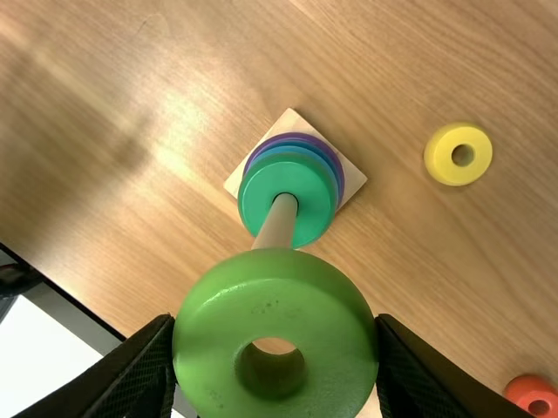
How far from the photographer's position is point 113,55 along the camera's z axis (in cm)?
28.1

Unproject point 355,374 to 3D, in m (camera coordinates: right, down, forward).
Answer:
(0.019, 0.039, 0.080)

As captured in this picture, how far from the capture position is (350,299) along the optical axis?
0.261 feet

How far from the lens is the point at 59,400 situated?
54 mm

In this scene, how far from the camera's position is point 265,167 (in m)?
0.193

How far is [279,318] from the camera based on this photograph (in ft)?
0.254

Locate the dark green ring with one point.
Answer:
(310,198)

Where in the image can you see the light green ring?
(271, 306)

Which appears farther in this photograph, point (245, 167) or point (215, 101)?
point (215, 101)

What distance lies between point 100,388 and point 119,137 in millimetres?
279

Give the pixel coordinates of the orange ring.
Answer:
(523, 389)

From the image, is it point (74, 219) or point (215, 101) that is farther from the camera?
point (74, 219)

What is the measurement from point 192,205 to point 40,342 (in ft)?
0.803

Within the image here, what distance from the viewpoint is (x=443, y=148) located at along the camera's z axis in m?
0.254

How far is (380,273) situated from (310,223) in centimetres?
13.8

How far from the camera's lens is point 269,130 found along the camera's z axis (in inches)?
10.39

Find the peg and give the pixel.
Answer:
(276, 225)

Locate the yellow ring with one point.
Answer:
(442,156)

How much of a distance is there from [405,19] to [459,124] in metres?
0.089

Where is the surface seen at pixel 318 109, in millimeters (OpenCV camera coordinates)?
(37, -82, 275)

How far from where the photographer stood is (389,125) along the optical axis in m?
0.272

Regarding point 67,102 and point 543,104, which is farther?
point 67,102
